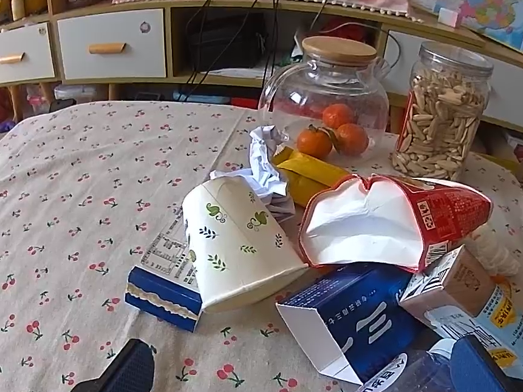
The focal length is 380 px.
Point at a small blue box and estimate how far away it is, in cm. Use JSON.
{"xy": [164, 300], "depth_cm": 24.7}
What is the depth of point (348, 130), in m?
0.413
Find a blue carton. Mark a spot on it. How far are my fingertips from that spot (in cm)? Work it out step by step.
Where the fingertips would meet: pixel (302, 337), depth ≈ 13.1 cm
Blue carton: pixel (358, 324), depth ≈ 21.6 cm
Forward = object depth − fingertip depth = 21.6 − 13.1 = 8.5 cm
Right of the fingertips ≈ 3.3 cm
Down from the fingertips ≈ 1.5 cm
Straight-line distance = √(forward² + right² + down²) = √(8.5² + 3.3² + 1.5²) = 9.2 cm
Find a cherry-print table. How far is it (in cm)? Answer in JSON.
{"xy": [6, 263], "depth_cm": 26.5}
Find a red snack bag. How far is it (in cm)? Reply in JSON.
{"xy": [395, 221], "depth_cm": 22.0}
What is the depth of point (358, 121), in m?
0.405
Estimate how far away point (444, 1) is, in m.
0.875
